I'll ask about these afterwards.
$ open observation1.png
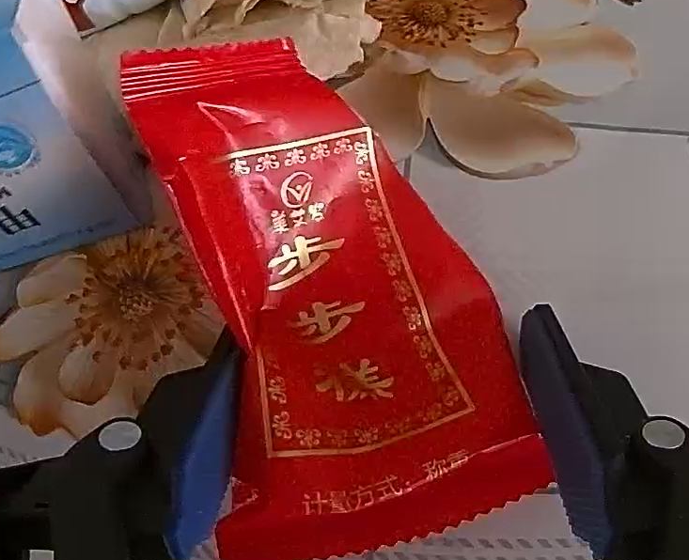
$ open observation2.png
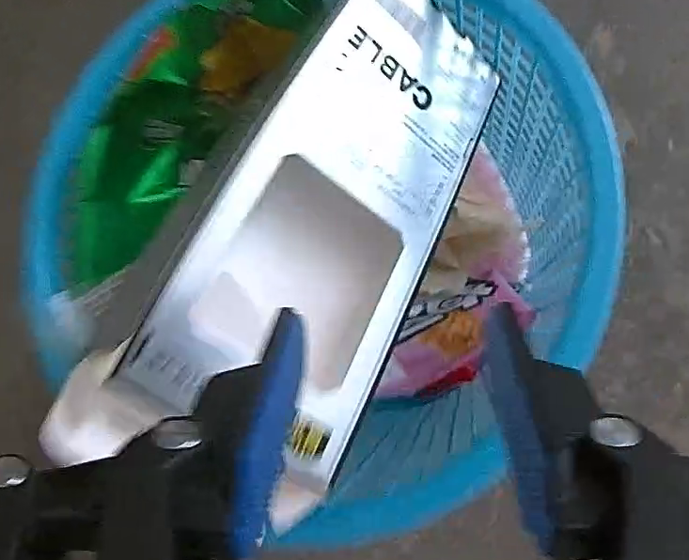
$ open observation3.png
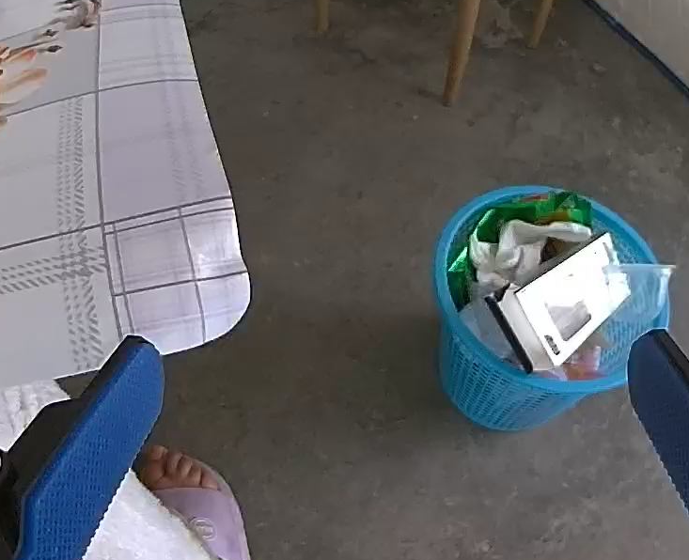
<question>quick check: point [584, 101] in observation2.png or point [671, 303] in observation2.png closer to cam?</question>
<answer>Should be point [584, 101] in observation2.png.</answer>
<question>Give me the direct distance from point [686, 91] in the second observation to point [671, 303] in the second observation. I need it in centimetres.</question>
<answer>The distance is about 16.9 centimeters.</answer>
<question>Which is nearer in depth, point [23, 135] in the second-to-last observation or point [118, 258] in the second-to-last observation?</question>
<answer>point [118, 258] in the second-to-last observation</answer>
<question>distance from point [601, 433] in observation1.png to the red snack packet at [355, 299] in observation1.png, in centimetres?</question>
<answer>It's about 5.1 centimeters.</answer>
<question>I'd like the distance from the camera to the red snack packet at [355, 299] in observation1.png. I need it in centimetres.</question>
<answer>10.9 centimeters or so.</answer>
